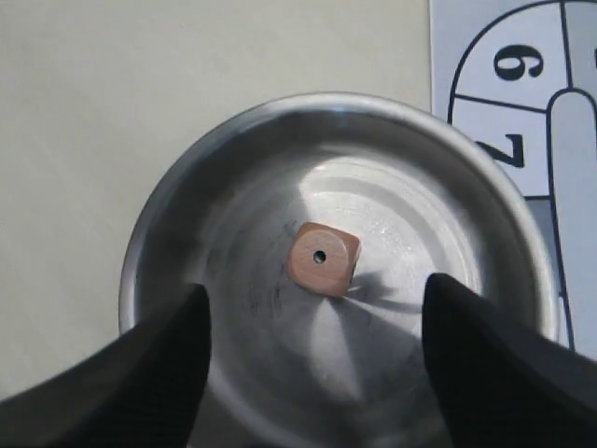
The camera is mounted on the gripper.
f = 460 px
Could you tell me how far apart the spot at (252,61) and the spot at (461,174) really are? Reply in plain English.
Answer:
In the real scene, the spot at (252,61) and the spot at (461,174) are separated by 13 centimetres, point to point.
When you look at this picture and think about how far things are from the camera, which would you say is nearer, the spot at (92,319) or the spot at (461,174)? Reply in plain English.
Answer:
Depth-wise, of the spot at (92,319) and the spot at (461,174), the nearer is the spot at (461,174).
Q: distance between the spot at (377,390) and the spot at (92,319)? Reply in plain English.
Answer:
The vector from the spot at (377,390) to the spot at (92,319) has a length of 16 centimetres.
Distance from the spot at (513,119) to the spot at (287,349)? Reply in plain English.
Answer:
A string stretched from the spot at (287,349) to the spot at (513,119) would measure 16 centimetres.
